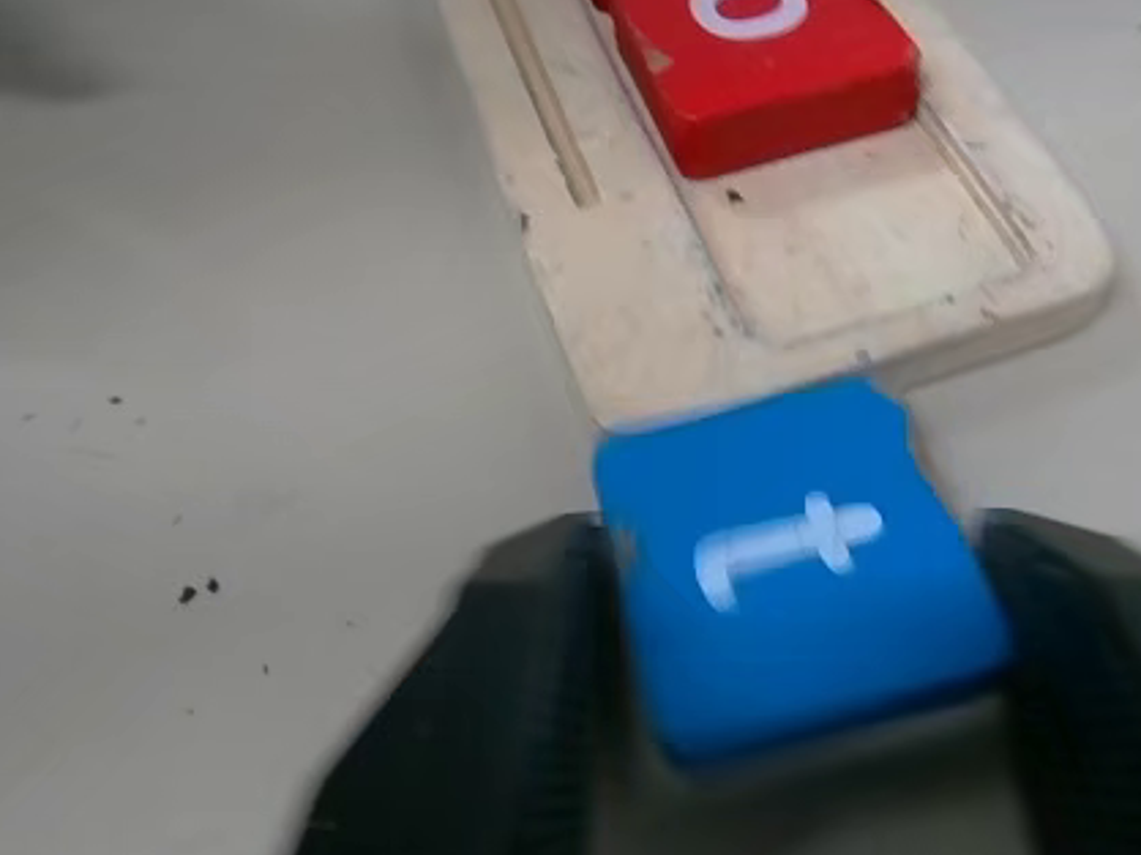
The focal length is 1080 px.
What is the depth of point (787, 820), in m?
0.092
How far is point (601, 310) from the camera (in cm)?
11.6
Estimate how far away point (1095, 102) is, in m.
0.137
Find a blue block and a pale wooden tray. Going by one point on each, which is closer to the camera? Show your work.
Blue block: at (809, 594), depth ~ 8.7 cm
Pale wooden tray: at (910, 252), depth ~ 11.9 cm
Compare the depths: 8.7 < 11.9
Closer: blue block
